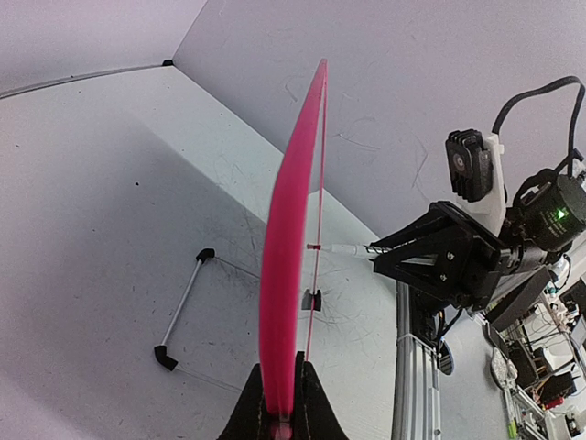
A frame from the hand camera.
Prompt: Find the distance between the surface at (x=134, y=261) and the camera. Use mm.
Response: 300

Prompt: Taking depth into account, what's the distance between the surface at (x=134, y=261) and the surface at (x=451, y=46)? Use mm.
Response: 681

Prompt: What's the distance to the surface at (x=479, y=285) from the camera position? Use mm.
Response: 218

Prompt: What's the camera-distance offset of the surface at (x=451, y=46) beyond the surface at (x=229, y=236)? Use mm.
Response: 103

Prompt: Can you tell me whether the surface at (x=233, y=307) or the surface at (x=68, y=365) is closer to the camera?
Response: surface at (x=68, y=365)

